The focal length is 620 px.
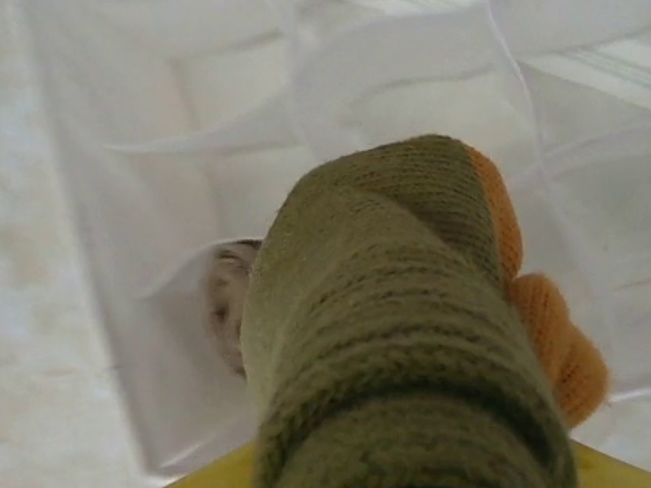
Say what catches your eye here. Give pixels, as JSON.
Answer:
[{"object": "olive sock", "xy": [405, 320]}]

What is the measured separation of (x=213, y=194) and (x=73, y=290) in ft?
0.35

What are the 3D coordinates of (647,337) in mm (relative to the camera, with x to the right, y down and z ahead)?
(147, 43, 271)

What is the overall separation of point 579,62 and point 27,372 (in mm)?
346

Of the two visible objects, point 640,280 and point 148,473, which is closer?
point 148,473

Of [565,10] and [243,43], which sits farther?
[243,43]

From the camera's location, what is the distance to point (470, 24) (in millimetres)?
213

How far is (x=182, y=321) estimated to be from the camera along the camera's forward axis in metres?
0.24

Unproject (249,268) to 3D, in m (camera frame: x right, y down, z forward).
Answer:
(-0.027, 0.009, 0.226)

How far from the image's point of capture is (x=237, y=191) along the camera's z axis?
1.086 feet

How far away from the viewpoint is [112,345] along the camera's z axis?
0.752 ft

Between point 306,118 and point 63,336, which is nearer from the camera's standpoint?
point 306,118

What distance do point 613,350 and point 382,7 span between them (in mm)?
184

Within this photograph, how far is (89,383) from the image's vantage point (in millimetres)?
365

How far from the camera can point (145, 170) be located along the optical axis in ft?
0.92

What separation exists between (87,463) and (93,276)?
183 mm

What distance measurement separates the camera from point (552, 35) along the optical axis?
0.761 feet

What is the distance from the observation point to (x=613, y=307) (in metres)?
0.28
